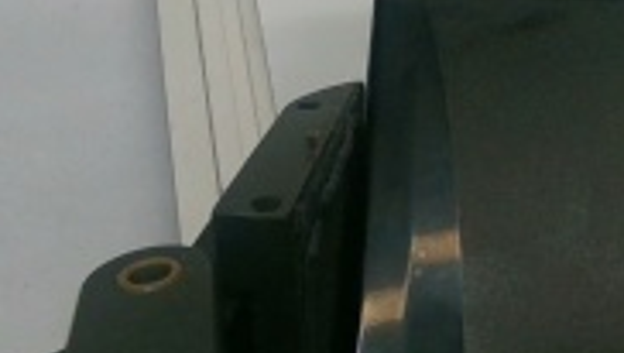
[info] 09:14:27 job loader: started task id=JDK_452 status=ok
whats closer to the camera pixel (121, 125) or the point at (557, 234)
Reply in plain English.
=> the point at (557, 234)
Tell me the depth offset from pixel (317, 173) to pixel (114, 121). Reply in plain English.
=> Roughly 0.066 meters.
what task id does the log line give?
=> it's JDK_452
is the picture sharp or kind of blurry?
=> it's fairly blurry and low in detail.
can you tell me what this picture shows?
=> a close-up of dark parts with holes in them, one ringed in a brassy colour, next to a big dark object with a shiny edge, against a pale background.
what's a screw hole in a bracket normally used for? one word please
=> fastening
Checking: how far is pixel (533, 275) from my camera right now? Reply in plain English.
=> Roughly 0.074 meters.
